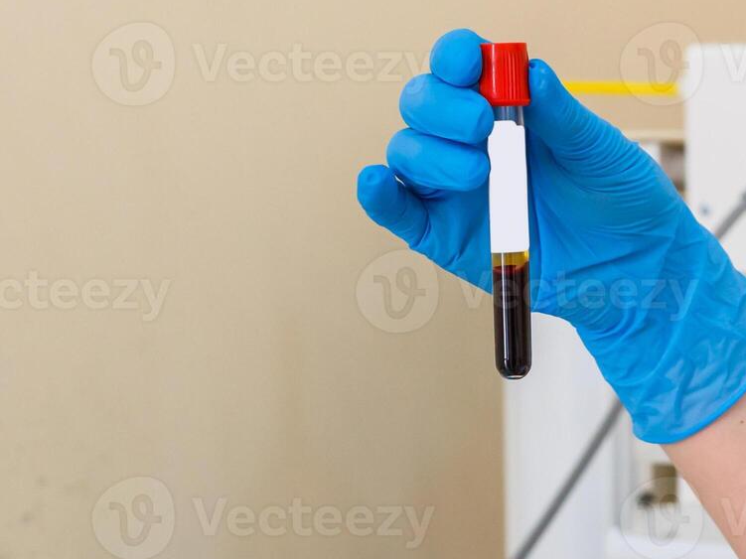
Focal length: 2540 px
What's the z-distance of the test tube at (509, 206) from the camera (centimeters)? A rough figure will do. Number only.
87
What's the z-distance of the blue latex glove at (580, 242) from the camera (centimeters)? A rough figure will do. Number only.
94
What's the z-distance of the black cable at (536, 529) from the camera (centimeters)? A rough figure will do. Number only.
123
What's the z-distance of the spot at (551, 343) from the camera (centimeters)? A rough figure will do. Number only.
126
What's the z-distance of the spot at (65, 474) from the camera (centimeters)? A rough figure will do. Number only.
116
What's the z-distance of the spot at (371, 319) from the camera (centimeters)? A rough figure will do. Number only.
129
